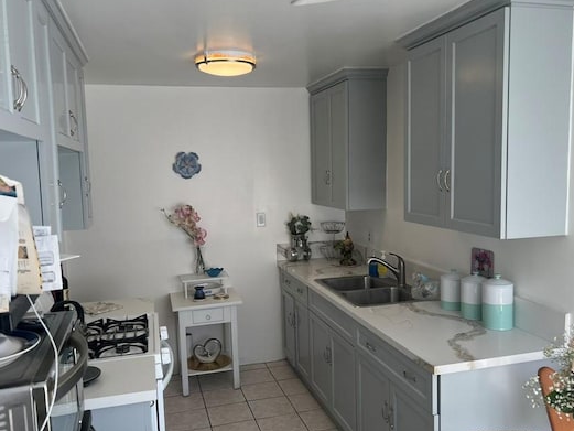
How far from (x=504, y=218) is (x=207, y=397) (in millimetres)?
2668

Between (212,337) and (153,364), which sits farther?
(212,337)

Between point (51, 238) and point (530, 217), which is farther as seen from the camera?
point (530, 217)

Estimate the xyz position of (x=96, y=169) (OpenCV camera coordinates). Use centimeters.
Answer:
(-146, -35, 382)

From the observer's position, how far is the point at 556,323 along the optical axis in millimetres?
2039

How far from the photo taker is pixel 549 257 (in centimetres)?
212

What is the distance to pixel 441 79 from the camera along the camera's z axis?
2300 millimetres

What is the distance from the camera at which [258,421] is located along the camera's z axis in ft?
10.9

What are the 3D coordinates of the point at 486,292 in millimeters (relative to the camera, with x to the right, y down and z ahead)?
(932, 360, 2266)

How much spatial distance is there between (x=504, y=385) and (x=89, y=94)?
338 cm

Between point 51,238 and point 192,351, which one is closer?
point 51,238

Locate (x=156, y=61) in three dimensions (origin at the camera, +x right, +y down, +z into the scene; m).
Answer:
(-0.79, -0.94, 3.05)

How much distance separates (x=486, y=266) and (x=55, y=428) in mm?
2169

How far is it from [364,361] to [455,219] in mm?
905

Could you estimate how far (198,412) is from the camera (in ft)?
11.4

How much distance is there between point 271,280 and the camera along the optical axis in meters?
4.28

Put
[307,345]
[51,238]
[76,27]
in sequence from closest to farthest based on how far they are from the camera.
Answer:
[51,238] < [76,27] < [307,345]

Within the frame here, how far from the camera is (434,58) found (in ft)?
7.70

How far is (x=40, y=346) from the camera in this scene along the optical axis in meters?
0.96

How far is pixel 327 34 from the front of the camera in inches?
99.8

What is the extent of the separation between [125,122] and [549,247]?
3.09 m

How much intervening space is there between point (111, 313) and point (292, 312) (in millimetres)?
1463

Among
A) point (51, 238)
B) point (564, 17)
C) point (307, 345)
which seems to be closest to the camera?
point (51, 238)
